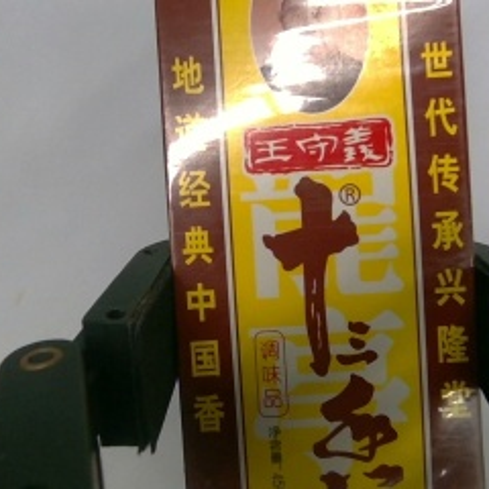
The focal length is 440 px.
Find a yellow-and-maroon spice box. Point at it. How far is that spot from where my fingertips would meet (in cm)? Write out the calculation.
Where the fingertips would meet: pixel (309, 273), depth: about 11.4 cm
Yellow-and-maroon spice box: pixel (310, 86), depth: about 7.8 cm
Ahead = object depth - fingertip depth = 7.8 - 11.4 = -3.6 cm
Right of the fingertips: about -0.3 cm
Down from the fingertips: about -3.5 cm
Straight-line distance = sqrt(ahead^2 + right^2 + down^2) = sqrt((-3.6)^2 + (-0.3)^2 + (-3.5)^2) = 5.0 cm
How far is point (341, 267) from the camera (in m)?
0.077
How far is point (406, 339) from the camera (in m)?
0.077
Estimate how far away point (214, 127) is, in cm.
7.8
